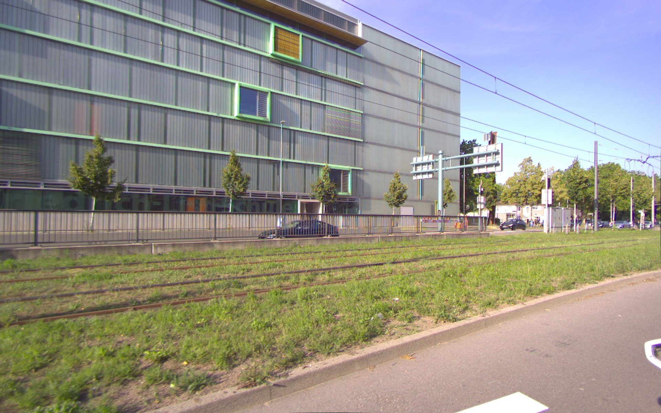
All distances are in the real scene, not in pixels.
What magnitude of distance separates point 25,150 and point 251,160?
1798 cm

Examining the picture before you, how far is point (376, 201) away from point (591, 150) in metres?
24.6

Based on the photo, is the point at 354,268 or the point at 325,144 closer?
the point at 354,268

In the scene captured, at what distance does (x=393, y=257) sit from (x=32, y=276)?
861 centimetres

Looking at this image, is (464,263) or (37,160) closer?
(464,263)

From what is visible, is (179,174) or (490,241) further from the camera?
(179,174)

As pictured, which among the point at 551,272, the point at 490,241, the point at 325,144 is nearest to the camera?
the point at 551,272

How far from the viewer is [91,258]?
911 centimetres

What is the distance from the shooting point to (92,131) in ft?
92.7

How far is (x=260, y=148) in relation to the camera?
3692 centimetres

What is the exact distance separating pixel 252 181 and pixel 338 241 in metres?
23.4

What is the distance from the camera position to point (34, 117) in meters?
26.2

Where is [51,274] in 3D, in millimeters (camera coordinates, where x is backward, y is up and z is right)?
(-7033, -1295, -5832)

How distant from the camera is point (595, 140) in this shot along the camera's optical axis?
117 feet

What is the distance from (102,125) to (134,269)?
27.2 meters

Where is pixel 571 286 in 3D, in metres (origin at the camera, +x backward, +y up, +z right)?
(-6.11, -1.35, 4.30)

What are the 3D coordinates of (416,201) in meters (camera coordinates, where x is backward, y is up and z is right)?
(-51.56, 1.06, 12.60)

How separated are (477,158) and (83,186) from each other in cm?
3115

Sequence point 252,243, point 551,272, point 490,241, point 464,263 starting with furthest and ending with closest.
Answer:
point 490,241, point 252,243, point 464,263, point 551,272

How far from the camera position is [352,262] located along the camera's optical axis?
901 cm

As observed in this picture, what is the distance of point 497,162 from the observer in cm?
2885

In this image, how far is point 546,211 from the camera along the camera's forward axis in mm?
29719

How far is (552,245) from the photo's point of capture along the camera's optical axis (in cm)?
1506
